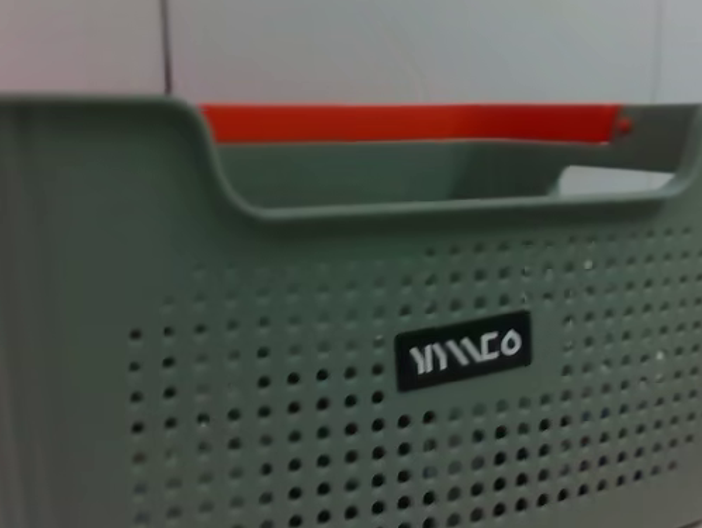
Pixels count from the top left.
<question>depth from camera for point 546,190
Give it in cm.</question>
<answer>The camera is 54.3 centimeters from point 546,190.</answer>
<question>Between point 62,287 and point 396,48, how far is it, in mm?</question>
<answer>roughly 389 millimeters</answer>
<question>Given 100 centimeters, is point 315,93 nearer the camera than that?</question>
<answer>Yes.</answer>
